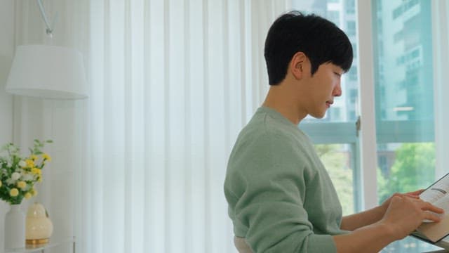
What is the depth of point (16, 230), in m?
2.249
